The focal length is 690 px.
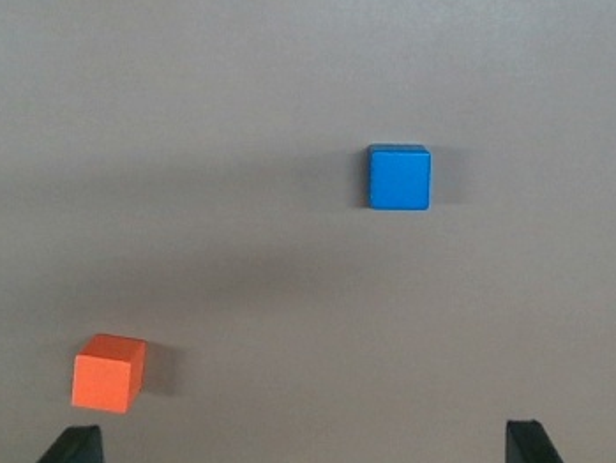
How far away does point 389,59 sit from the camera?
0.586 meters

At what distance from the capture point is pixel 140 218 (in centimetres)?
63.6

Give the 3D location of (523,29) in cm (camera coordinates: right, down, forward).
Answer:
(18.7, -17.5, 57.2)

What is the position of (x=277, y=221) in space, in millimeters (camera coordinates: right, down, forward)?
(-27, -9, 628)

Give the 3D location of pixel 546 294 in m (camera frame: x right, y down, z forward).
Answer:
(0.223, 0.058, 0.630)

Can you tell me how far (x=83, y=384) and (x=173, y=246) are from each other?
14.3cm

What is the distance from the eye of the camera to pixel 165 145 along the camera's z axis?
0.617m

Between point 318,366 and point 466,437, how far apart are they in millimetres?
162

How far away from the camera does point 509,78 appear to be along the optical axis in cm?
58.3

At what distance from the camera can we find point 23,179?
0.633 meters

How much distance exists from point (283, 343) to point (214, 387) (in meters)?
0.081

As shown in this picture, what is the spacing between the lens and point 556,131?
592mm

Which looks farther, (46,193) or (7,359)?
(7,359)

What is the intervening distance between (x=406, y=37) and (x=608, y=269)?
0.928 ft

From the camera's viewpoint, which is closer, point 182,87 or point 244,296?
point 182,87

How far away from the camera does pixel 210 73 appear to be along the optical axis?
59.9cm

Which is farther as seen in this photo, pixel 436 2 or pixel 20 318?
pixel 20 318

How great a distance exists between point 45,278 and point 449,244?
14.84 inches

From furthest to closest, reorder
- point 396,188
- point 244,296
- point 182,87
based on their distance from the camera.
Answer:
point 244,296 > point 182,87 > point 396,188

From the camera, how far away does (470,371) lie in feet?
2.145

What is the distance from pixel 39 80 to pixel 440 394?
1.538ft

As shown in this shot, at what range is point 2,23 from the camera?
0.599m

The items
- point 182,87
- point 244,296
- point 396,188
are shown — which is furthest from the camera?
point 244,296
